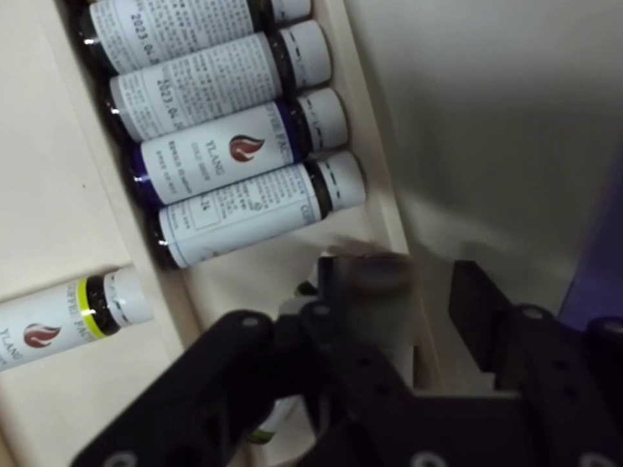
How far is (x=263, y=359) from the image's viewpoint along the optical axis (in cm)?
11.4

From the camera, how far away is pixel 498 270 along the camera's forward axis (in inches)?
8.43

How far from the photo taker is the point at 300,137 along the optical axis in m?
0.170

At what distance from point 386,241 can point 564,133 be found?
99mm

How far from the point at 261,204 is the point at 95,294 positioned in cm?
6.7

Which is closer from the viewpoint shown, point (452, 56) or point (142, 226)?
point (142, 226)

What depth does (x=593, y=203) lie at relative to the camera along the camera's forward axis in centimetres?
21.5

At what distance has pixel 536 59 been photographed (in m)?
0.202

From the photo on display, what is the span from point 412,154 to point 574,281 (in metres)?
0.098

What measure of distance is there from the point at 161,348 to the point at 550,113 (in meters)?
0.193

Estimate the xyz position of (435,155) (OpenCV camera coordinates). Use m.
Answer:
(0.053, -0.033, 0.203)

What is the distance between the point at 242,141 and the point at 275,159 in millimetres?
13

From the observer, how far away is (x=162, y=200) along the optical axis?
16.9 cm

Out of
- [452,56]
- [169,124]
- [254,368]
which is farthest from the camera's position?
[452,56]

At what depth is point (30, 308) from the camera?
0.167 m

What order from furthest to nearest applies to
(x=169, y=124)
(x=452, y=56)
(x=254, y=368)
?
1. (x=452, y=56)
2. (x=169, y=124)
3. (x=254, y=368)

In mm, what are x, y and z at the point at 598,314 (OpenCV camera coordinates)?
(135, 38, 223)

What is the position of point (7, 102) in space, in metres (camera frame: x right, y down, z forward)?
(-0.110, -0.047, 0.173)

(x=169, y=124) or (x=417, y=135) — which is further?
(x=417, y=135)

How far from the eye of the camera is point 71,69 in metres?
0.156

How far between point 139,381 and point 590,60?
0.768 ft

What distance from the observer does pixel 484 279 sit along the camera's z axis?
14.8cm

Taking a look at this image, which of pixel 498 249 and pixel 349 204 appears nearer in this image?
pixel 349 204
